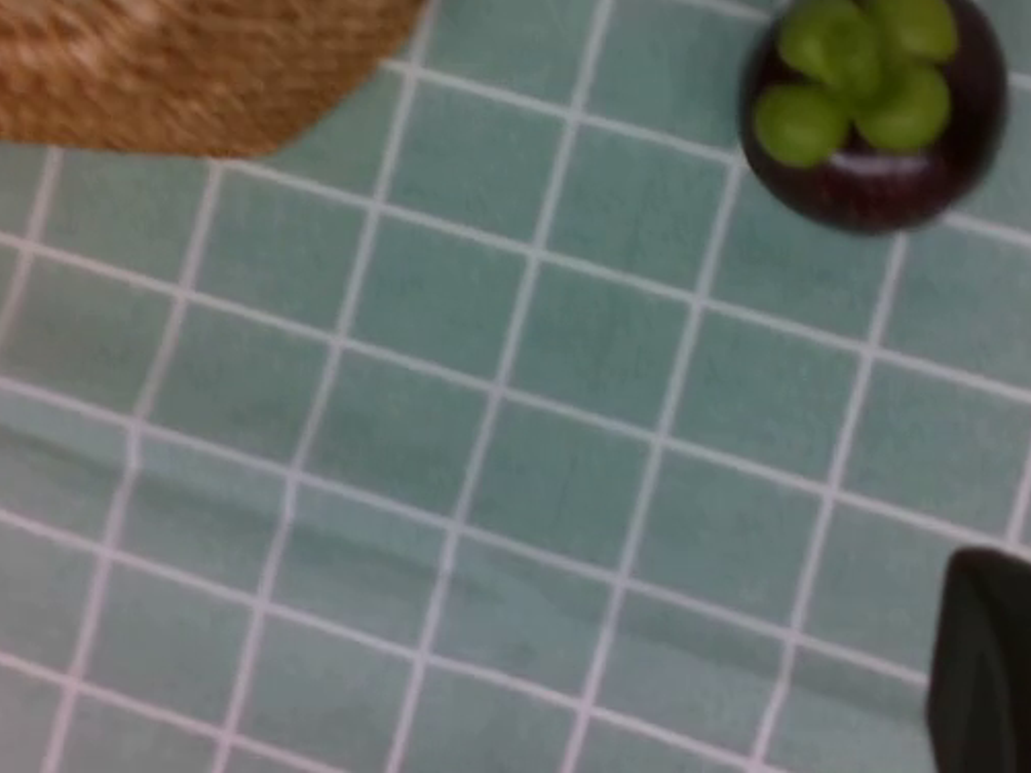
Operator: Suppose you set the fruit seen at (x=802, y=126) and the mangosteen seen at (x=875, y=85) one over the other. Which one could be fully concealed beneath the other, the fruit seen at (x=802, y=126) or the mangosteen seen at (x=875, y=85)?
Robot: the fruit
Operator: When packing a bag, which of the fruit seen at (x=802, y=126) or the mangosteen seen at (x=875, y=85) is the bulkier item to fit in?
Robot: the mangosteen
